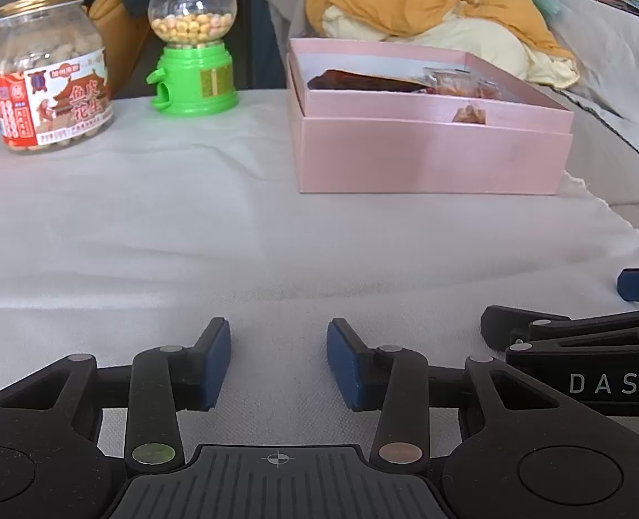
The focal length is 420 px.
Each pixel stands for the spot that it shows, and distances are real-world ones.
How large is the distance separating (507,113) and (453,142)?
4.5 cm

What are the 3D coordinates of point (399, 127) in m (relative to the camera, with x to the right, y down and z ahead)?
(0.049, -0.078, 0.241)

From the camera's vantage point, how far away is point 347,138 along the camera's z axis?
0.792ft

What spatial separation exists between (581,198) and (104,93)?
429 mm

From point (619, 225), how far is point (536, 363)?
229 millimetres

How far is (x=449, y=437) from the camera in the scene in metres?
0.133

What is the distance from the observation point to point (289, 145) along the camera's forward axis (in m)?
0.322

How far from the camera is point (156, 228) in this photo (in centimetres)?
22.4

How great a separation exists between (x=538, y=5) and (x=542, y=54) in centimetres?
18.9

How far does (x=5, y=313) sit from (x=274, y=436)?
0.469 feet

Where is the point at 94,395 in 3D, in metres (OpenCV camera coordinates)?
(-0.050, 0.032, 0.081)

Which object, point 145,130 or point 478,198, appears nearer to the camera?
point 478,198

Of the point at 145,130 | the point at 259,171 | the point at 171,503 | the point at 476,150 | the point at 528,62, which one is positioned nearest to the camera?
the point at 171,503

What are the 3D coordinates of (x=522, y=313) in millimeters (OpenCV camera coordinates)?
(82, 22, 154)

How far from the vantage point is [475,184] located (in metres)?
0.272

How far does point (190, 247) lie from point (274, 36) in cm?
148.0

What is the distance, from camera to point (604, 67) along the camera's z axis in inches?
30.78

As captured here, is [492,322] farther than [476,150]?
No

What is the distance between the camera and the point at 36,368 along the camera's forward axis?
0.141m

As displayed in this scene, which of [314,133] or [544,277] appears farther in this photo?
[314,133]

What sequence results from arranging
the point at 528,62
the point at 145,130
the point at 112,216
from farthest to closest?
the point at 528,62 → the point at 145,130 → the point at 112,216

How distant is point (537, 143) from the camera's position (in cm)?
25.7

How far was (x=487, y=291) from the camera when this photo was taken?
0.198 meters
